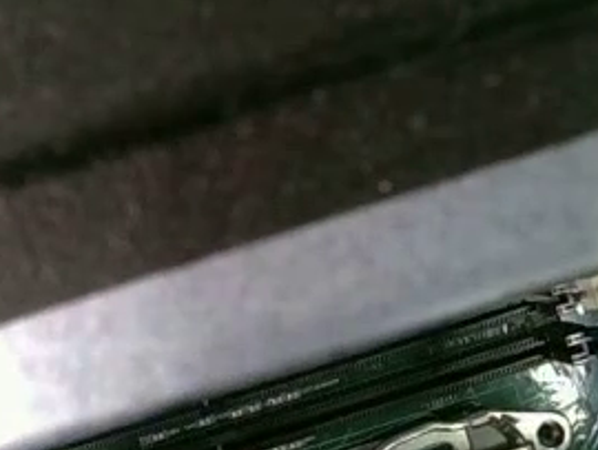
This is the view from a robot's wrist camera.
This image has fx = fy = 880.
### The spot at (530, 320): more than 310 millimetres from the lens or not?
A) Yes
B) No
B

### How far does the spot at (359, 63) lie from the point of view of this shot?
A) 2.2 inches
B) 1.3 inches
B

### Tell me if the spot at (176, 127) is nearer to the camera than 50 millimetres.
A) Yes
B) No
A

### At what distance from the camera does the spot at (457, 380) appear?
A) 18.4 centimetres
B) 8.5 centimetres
A

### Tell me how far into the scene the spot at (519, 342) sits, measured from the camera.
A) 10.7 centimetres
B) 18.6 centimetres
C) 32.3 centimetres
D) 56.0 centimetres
B

